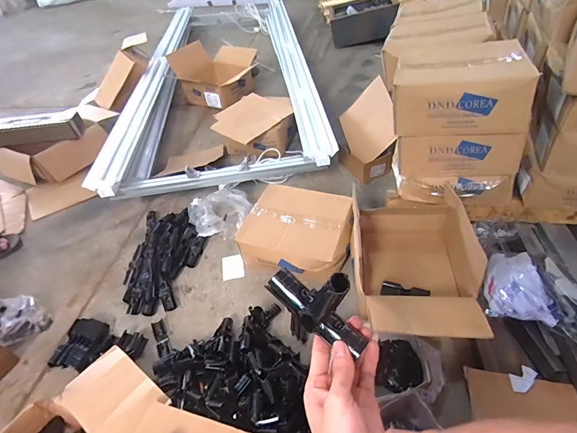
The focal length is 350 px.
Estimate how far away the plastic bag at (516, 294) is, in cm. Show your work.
Endpoints: (483, 294), (549, 294)
Actual size: about 17.7 cm
Size in the image = 549 - 483 = 66 px
Depth = focal length * actual size / size in the image = 350 * 17.7 / 66 = 93.9 cm
